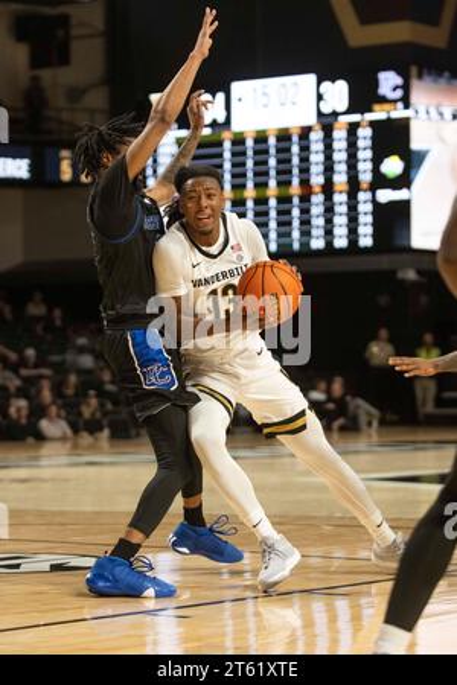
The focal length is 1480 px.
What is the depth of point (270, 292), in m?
6.305
